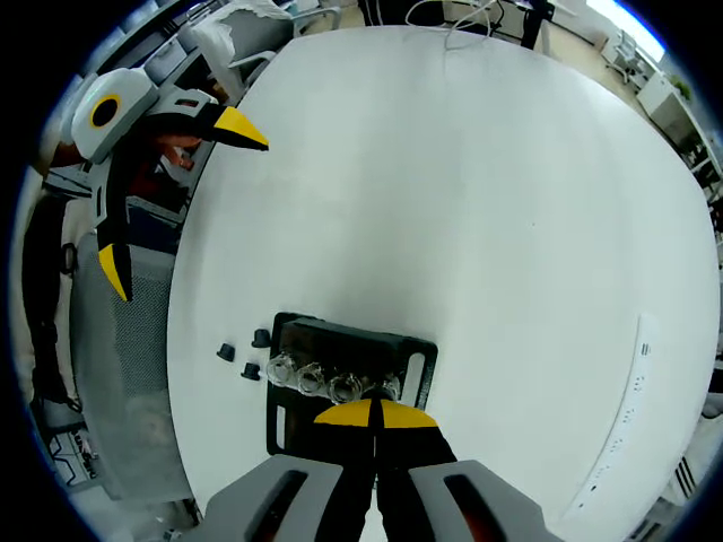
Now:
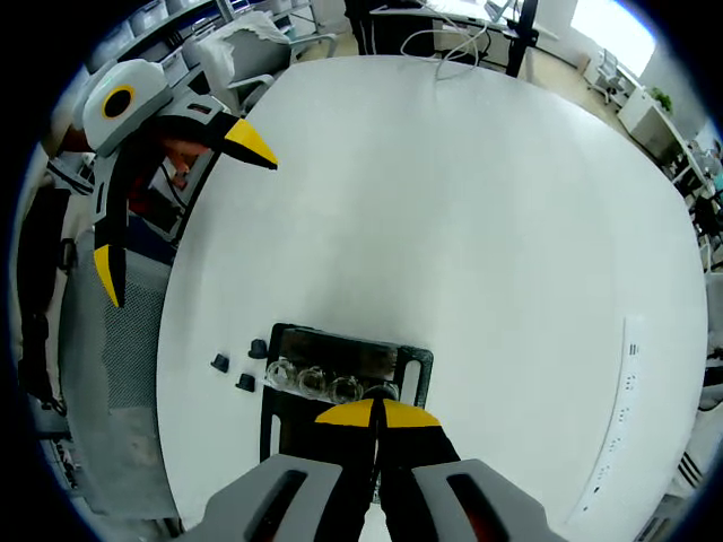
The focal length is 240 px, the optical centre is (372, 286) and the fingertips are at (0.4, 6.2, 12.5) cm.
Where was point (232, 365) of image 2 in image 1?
[237, 354]
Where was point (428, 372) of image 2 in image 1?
[432, 365]
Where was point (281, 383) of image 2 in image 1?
[282, 378]
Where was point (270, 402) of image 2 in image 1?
[274, 394]
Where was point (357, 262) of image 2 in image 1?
[360, 248]
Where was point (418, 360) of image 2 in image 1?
[422, 353]
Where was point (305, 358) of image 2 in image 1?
[306, 353]
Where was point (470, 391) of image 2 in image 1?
[475, 386]
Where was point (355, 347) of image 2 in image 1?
[355, 342]
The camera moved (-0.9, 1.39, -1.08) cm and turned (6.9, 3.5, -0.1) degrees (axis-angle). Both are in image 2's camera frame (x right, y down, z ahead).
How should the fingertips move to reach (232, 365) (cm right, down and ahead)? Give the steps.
Same point in image 1: (237, 354)
Lens distortion: too large to triangulate
Estimated depth ≈ 19.6 cm
Right of the camera ≈ -13.7 cm
Down from the camera ≈ 7.8 cm
Offset = (right, down, depth) - fingertips = (-13.7, 7.8, 19.6) - (0.4, 6.2, 12.5) = (-14.1, 1.6, 7.1) cm
Between the fingers? no
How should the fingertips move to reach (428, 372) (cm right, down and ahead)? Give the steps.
Same point in image 1: (432, 365)
Lens distortion: small
With the camera's turn undone = (432, 365) rotated by (-6.9, -3.5, 0.1) degrees = (419, 397)
Parallax in y = 397 - 372 = 25 px
Pixels from centre = 397 - 286 = 111 px
Depth = (focal length * move down - pixels from centre * move ahead) / parallax = (240 * 1.39 - 111 * (-1.08)) / 25 = (333.6 - (-119.88)) / 25 = 453.48 / 25 = 18.1 cm
Right of the camera ≈ 4.6 cm
Down from the camera ≈ 7.0 cm
Offset = (right, down, depth) - fingertips = (4.6, 7.0, 18.1) - (0.4, 6.2, 12.5) = (4.2, 0.8, 5.6) cm
Between the fingers? no
